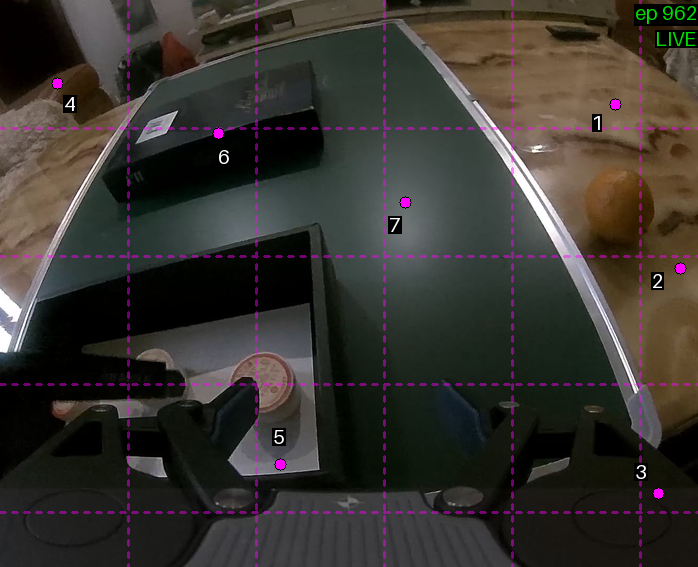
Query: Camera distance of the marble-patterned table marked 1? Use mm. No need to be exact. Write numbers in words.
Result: four hundred twenty-one millimetres
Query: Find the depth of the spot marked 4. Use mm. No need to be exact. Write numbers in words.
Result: one thousand ninety millimetres
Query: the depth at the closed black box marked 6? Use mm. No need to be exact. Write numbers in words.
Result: three hundred seventy-seven millimetres
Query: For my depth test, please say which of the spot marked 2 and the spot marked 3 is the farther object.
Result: the spot marked 2
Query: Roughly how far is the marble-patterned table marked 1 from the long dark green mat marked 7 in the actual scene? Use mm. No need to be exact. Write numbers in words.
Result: three hundred ninety-three millimetres
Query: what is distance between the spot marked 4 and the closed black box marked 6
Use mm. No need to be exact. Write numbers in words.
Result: one thousand four hundred eleven millimetres
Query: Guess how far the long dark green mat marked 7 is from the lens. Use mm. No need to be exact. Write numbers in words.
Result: three hundred twenty-nine millimetres
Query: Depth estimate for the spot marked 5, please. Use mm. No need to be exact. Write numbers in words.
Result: two hundred nine millimetres
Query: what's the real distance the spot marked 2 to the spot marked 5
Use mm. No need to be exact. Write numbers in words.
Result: three hundred fifty-two millimetres
